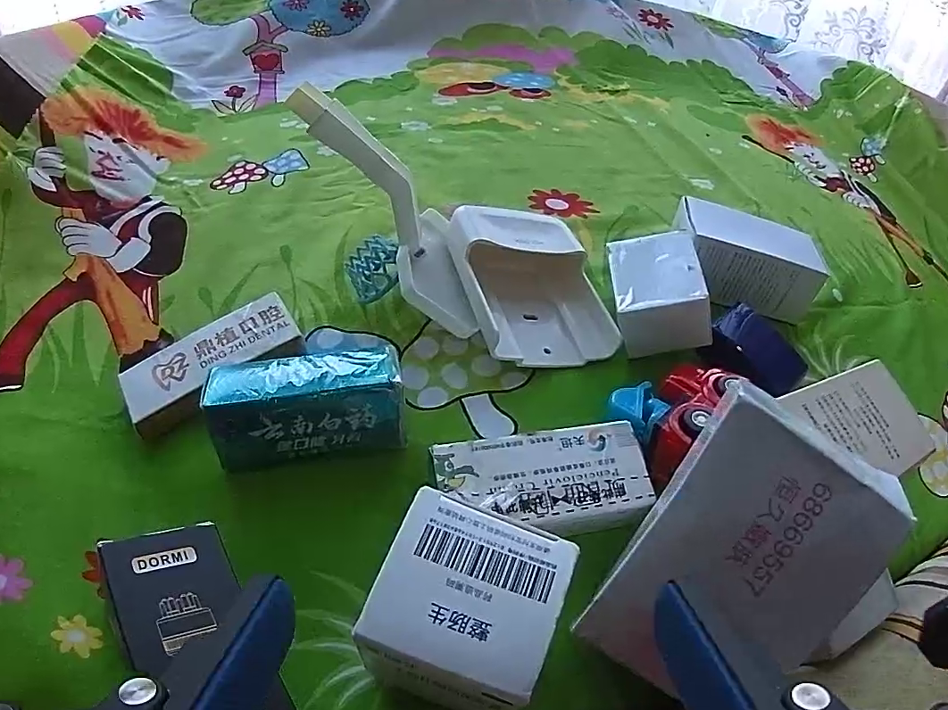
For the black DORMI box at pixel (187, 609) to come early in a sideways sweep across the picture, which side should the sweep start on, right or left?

Left

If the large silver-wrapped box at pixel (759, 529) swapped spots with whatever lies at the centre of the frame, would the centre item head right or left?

Right

